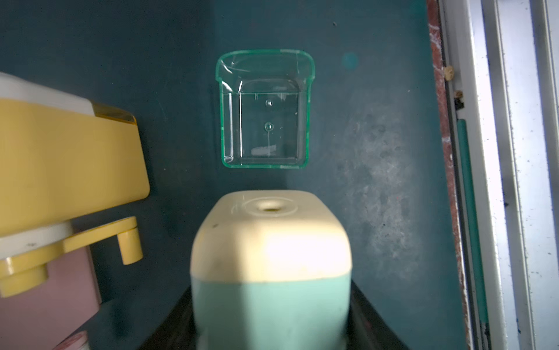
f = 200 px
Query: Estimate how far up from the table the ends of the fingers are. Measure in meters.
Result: 0.045 m.
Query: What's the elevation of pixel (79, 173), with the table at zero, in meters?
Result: 0.047 m.
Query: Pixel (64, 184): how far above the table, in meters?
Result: 0.054 m.
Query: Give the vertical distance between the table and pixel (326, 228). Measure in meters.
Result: 0.071 m.
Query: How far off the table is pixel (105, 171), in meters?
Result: 0.032 m.
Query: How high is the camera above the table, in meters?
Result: 0.139 m.
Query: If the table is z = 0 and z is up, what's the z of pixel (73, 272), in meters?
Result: 0.015 m.
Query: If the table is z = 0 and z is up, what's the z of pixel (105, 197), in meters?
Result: 0.035 m.
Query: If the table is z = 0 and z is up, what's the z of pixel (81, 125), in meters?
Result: 0.041 m.
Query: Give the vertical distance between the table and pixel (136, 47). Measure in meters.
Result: 0.000 m.
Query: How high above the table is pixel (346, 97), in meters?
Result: 0.000 m.
